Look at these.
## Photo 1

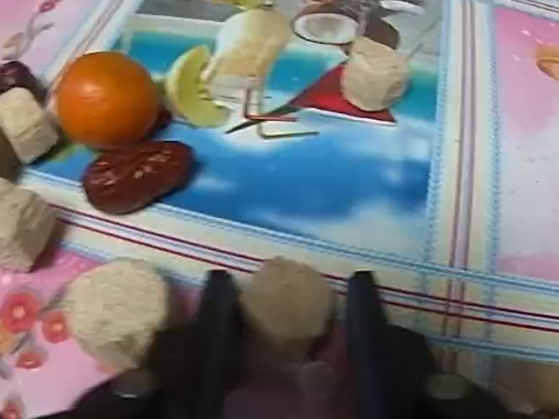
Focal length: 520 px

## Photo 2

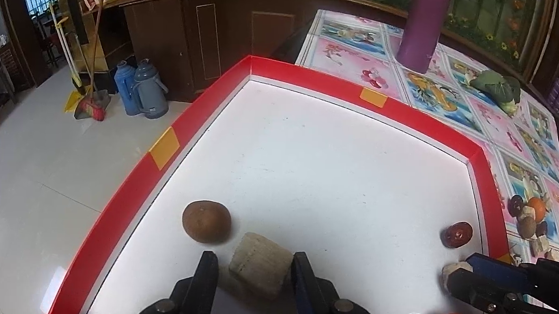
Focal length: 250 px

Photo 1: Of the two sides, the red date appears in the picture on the left.
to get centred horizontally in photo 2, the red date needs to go left.
